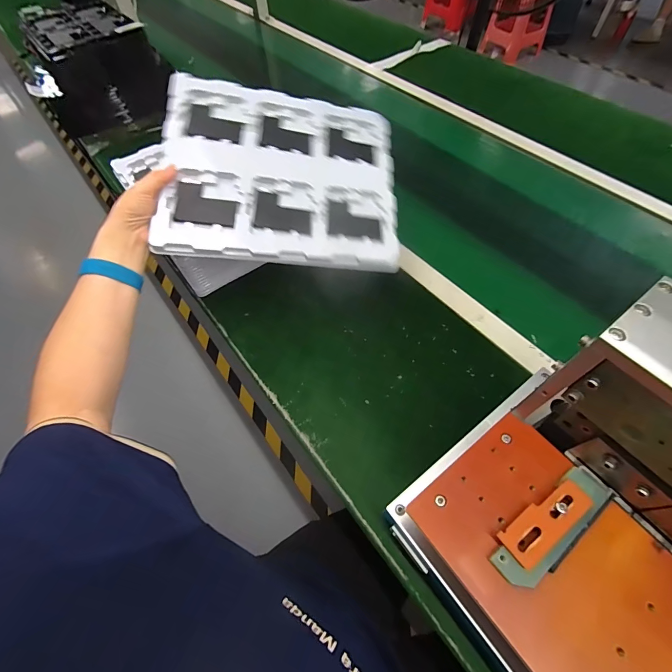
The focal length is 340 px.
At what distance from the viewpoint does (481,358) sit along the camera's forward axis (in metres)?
0.48

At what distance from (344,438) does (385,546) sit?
125mm

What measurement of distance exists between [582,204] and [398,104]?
1.740 feet

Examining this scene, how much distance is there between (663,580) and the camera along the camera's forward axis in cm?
25.1

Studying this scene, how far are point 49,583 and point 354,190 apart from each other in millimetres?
490

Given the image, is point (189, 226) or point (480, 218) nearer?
point (189, 226)

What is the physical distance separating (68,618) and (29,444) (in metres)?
0.17

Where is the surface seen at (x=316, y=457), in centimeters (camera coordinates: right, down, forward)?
(-2.4, 14.9, 41.9)

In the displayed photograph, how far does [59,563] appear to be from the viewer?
17.2 cm

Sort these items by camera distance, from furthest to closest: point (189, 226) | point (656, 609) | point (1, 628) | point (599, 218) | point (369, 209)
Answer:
point (599, 218) > point (369, 209) > point (189, 226) > point (656, 609) > point (1, 628)

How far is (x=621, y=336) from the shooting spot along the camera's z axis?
0.21m

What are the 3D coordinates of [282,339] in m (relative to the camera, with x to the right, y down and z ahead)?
(-0.081, 0.005, 0.512)

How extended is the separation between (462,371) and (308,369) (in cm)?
21.4

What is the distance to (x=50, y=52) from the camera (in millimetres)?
723

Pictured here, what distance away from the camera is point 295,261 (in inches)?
17.58

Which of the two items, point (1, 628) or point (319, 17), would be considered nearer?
point (1, 628)

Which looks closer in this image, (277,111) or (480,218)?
(277,111)

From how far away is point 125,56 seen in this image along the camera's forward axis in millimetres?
772

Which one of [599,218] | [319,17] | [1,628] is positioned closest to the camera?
[1,628]

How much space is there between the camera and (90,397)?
1.138 ft

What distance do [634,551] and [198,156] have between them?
0.62 meters

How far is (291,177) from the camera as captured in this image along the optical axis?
0.48 m

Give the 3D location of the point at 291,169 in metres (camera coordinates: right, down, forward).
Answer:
(-0.062, -0.235, 0.483)
